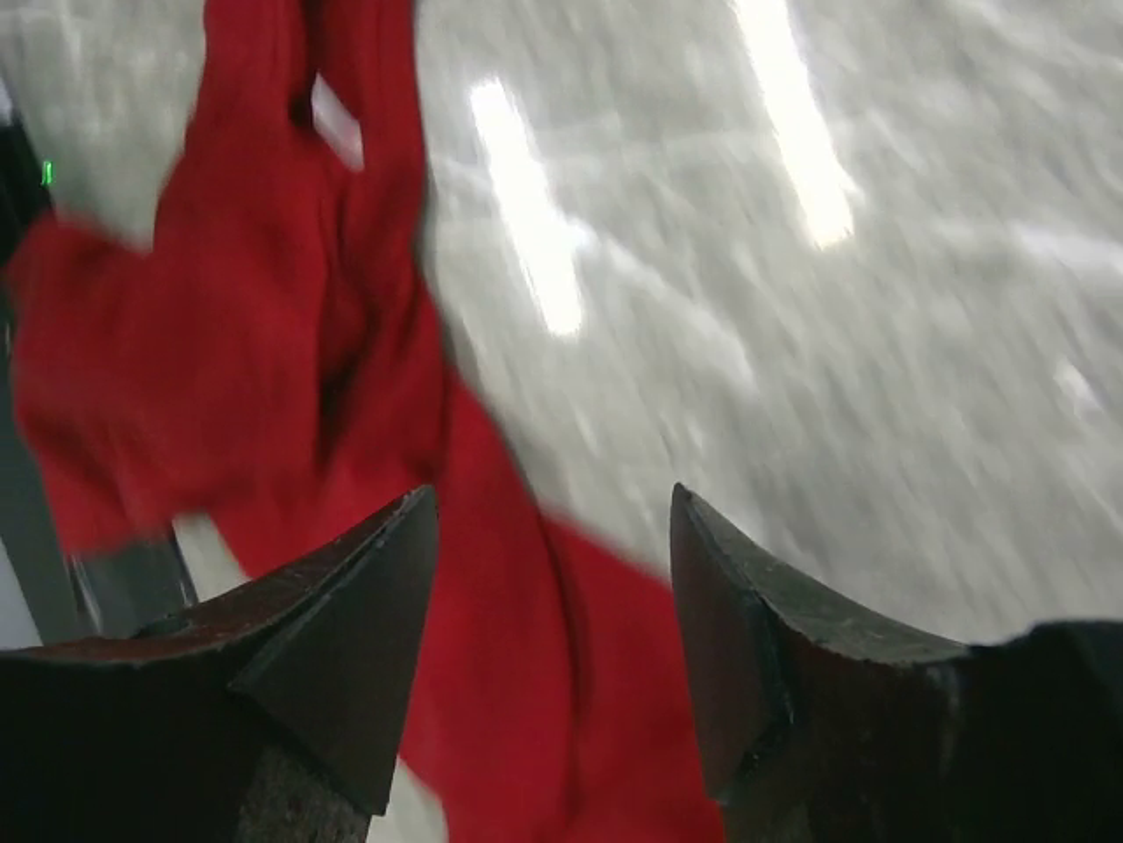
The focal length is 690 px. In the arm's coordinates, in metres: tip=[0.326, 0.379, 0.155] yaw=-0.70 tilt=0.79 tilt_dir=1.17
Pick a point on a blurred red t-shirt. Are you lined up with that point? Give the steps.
Blurred red t-shirt: at (265, 352)
Going straight down, the gripper lands at: (661, 423)
Gap right in the picture ≈ -0.134 m
Gap up in the picture ≈ 0.028 m
Picture right, in the arm's axes = (cos(yaw), sin(yaw)) = (cos(-0.70), sin(-0.70)) = (0.765, -0.644)
Picture up, in the arm's axes = (-sin(yaw), cos(yaw)) = (0.644, 0.765)
Move = gap right × picture right + gap up × picture up = -0.134 × (0.765, -0.644) + 0.028 × (0.644, 0.765) = (-0.084, 0.108) m
Target = tip + move = (0.326, 0.379) + (-0.084, 0.108) = (0.242, 0.487) m
Distance to move = √((-0.084)² + 0.108²) = 0.137 m
Lined up (within 0.02 m)? 0.137 ≥ 0.02, so no
